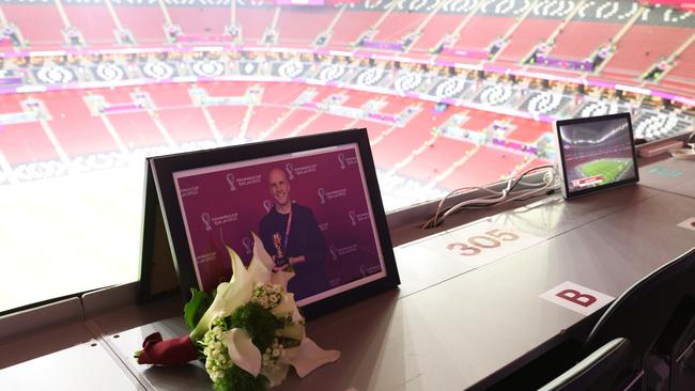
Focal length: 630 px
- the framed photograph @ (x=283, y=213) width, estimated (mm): 335
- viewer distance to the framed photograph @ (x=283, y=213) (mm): 893
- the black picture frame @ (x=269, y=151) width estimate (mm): 326
